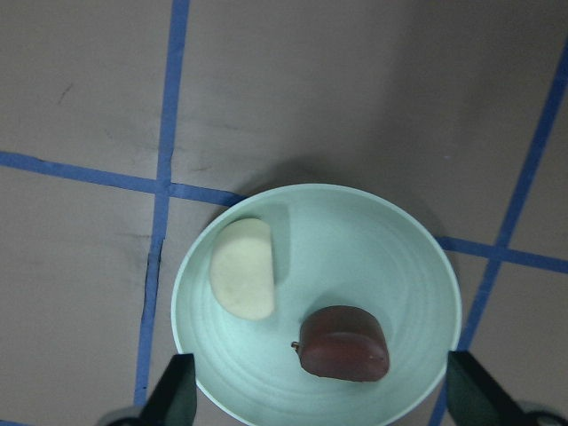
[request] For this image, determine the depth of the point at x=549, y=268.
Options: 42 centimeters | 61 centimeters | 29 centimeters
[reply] 29 centimeters
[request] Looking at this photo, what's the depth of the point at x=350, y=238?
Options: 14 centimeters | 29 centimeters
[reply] 29 centimeters
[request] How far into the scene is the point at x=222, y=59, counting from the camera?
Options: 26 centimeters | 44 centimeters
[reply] 26 centimeters
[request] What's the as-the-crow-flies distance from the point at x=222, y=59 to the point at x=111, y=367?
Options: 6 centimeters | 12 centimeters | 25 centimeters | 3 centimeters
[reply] 25 centimeters
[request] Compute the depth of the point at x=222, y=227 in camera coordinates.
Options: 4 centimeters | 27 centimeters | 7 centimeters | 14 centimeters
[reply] 27 centimeters
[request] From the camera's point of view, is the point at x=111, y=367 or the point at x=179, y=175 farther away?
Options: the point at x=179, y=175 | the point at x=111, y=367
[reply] the point at x=111, y=367
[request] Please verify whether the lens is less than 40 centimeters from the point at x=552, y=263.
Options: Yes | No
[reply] Yes
